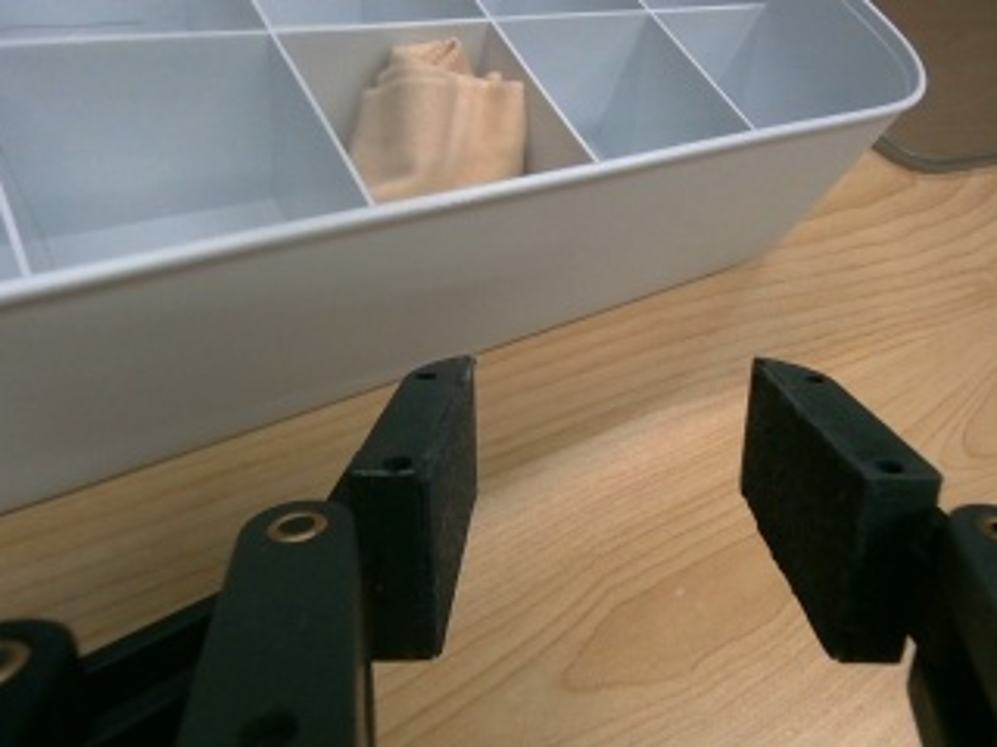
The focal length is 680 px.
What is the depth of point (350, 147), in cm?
18.8
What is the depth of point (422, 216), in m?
0.119
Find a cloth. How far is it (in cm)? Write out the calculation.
Location: (437, 119)
Edges: (352, 132), (524, 100)
Size in pixels = sqrt((524 - 352)^2 + (132 - 100)^2) = 175 px
Real size ≈ 4.7 cm
Distance = focal length * real size / size in pixels = 680 * 4.7 / 175 = 18.3 cm
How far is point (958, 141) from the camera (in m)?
0.361
